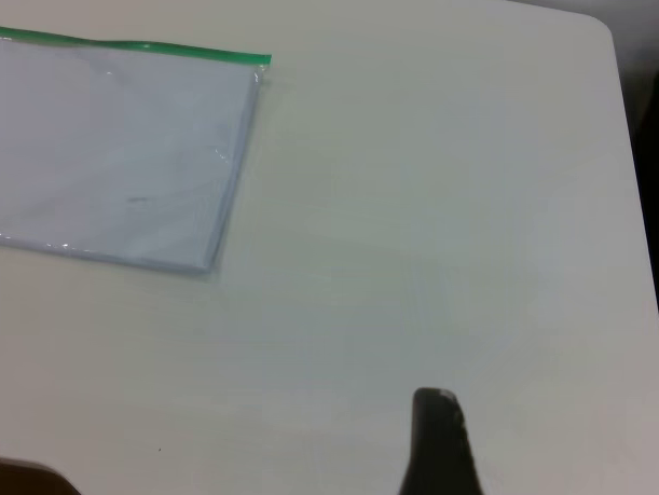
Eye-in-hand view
Find the depth of the surface at (625, 280). Answer in meters. Answer in a sentence.
Answer: The surface at (625, 280) sits about 0.56 m away.
Range to the surface at (230, 417) (meters)? Tell me briefly.
Answer: 0.46 m.
What's the camera depth reading for the surface at (105, 408) (meters)? Tell me briefly.
Answer: Roughly 0.45 m from the viewpoint.
Give me the depth of the surface at (349, 334). Answer in meters. Answer in a sentence.
Answer: That's 0.50 m.
Which one's nearer, the surface at (482, 426) or the surface at (566, 175)? Answer in a sentence.
Answer: The surface at (482, 426) is in front.
